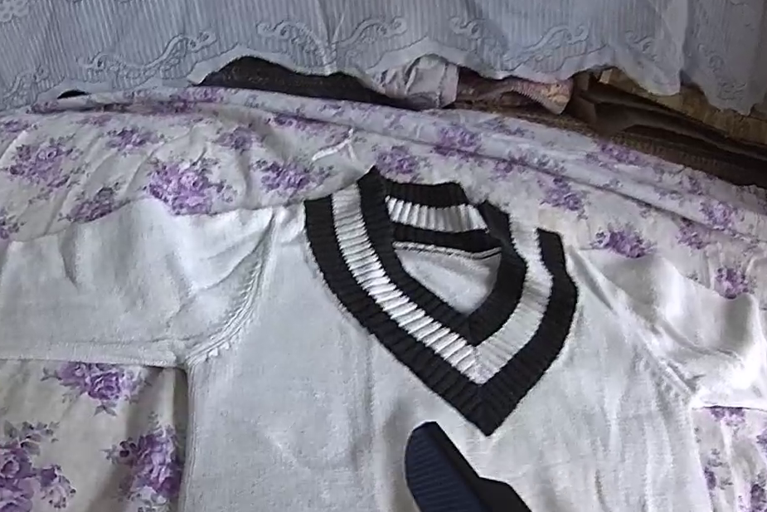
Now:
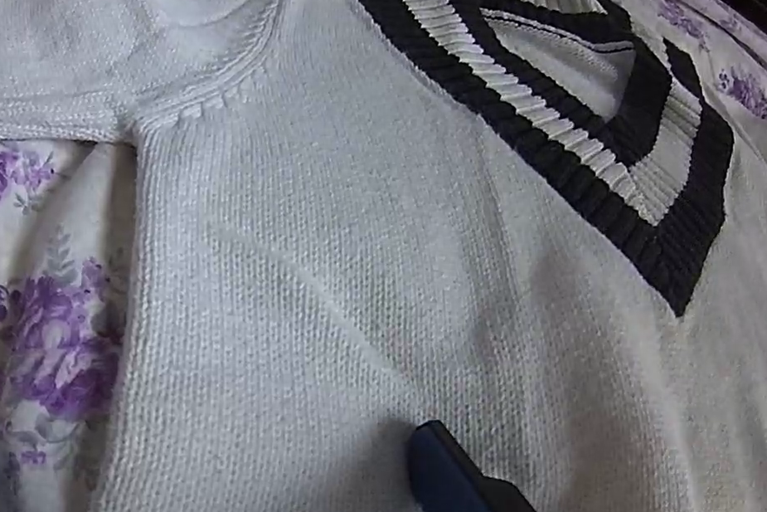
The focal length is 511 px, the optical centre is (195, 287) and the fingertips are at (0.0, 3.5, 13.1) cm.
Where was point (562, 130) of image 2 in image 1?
[429, 332]
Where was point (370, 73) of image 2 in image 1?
[312, 313]
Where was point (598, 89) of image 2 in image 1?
[474, 285]
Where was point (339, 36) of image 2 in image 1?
[296, 286]
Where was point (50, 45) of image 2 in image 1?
[131, 302]
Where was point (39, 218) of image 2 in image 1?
[138, 406]
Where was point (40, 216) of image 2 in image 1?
[138, 405]
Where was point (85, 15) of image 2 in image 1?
[150, 283]
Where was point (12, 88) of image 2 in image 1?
[116, 334]
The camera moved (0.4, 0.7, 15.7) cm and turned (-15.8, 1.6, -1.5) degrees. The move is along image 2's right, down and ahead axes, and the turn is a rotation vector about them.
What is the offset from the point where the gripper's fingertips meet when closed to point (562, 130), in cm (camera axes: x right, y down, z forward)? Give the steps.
Same point in image 1: (429, 332)
Lens distortion: too large to triangulate
Depth ≈ 15.3 cm
Right of the camera ≈ 14.2 cm
Down from the camera ≈ -6.1 cm
From the fingertips = (right, down, depth) − fingertips = (14.2, -6.1, 15.3) − (0.0, 3.5, 13.1) = (14.2, -9.6, 2.2) cm
Would the fingertips close on that exact spot? no
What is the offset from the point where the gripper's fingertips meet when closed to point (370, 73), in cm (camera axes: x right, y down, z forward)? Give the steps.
Same point in image 1: (312, 313)
Lens distortion: too large to triangulate
Depth ≈ 16.9 cm
Right of the camera ≈ 6.5 cm
Down from the camera ≈ -7.9 cm
From the fingertips = (right, down, depth) − fingertips = (6.5, -7.9, 16.9) − (0.0, 3.5, 13.1) = (6.5, -11.4, 3.8) cm
Would the fingertips close on that exact spot? no
